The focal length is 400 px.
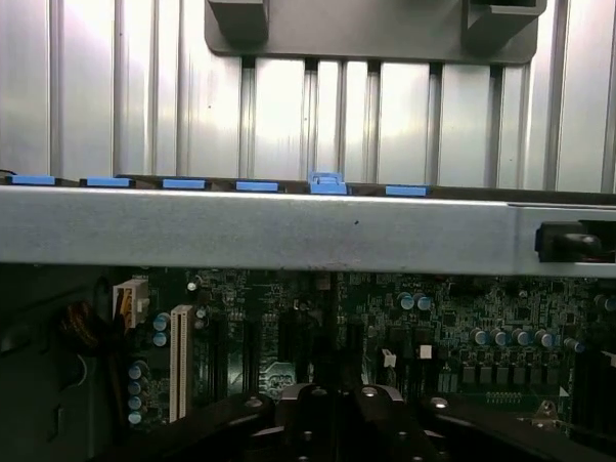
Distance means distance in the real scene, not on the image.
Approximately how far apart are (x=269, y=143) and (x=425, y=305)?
138 mm

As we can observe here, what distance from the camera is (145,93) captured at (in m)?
0.255

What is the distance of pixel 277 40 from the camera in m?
0.252

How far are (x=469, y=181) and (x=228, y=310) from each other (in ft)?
0.568

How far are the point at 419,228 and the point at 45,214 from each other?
8.3 cm

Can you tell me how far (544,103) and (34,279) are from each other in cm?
30.3

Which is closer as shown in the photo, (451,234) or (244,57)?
(451,234)

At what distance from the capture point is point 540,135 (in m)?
0.262

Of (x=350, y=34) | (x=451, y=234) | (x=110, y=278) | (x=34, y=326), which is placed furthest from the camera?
(x=350, y=34)

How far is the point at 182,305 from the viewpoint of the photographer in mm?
239

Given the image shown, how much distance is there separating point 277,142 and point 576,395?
24.6 centimetres

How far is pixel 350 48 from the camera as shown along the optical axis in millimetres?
254

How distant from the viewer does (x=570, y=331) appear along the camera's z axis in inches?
9.65

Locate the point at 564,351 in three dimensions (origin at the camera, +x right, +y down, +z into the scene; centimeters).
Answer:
(15.9, 7.5, 24.5)

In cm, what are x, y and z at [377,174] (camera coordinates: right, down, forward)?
(4.4, -3.6, 25.9)

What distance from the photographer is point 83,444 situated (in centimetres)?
20.7

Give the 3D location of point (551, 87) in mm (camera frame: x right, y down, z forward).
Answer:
(159, -94, 261)

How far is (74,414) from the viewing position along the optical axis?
0.650ft

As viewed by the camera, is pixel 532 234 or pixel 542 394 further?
pixel 542 394

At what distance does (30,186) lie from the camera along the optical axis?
0.089 metres

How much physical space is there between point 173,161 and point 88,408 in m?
0.149

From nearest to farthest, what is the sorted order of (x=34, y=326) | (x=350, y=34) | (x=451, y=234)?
(x=451, y=234) < (x=34, y=326) < (x=350, y=34)

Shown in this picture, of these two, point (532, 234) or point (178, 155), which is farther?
point (178, 155)
